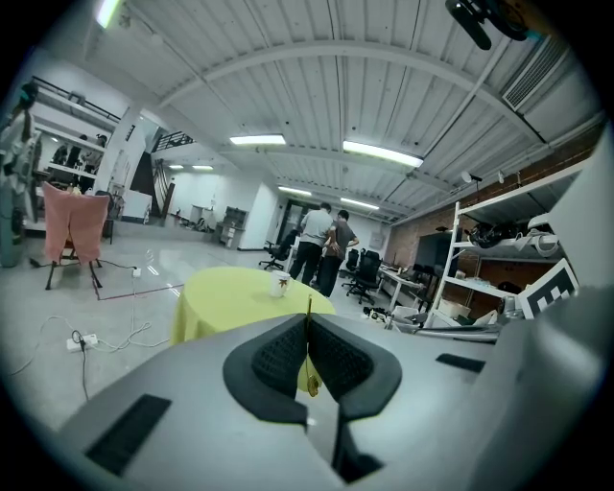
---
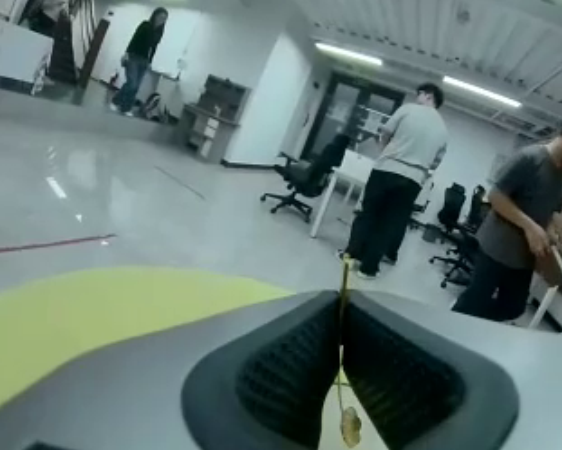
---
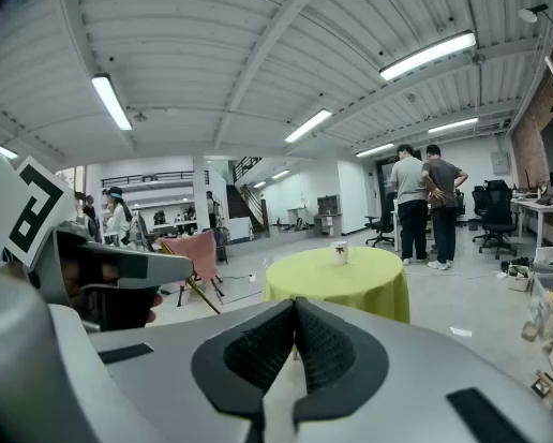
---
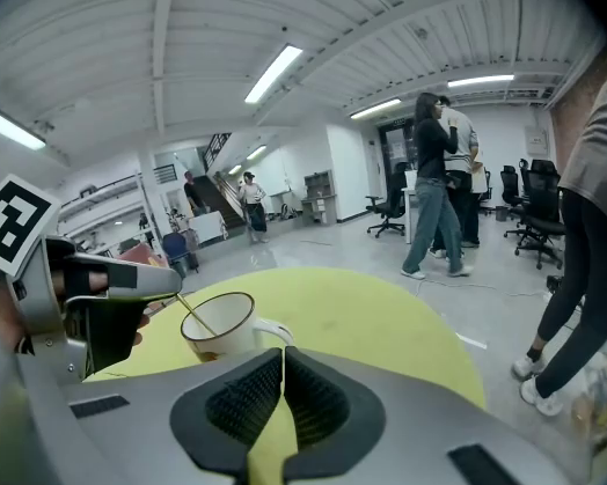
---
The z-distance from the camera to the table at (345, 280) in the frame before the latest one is 0.58 metres.
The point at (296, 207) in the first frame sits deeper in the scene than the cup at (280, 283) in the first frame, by 5.37 metres.
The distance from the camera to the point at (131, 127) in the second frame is 4.15 metres.
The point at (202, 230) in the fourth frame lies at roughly 3.64 metres from the camera.
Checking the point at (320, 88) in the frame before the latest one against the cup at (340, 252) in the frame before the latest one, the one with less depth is the cup at (340, 252) in the frame before the latest one.
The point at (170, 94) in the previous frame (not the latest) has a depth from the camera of 2.10 metres.
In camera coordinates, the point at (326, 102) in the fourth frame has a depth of 4.01 metres.
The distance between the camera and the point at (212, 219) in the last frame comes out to 3.78 metres.
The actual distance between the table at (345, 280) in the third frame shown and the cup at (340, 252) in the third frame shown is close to 0.16 metres.
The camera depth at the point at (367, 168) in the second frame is 2.61 metres.
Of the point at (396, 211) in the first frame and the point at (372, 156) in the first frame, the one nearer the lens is the point at (372, 156) in the first frame.
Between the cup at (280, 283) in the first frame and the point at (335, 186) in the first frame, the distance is 5.21 metres.
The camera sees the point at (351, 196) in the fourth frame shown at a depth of 4.92 metres.
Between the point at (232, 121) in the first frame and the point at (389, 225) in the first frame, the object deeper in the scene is the point at (389, 225) in the first frame.
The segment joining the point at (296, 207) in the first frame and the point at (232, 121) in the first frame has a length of 3.89 metres.
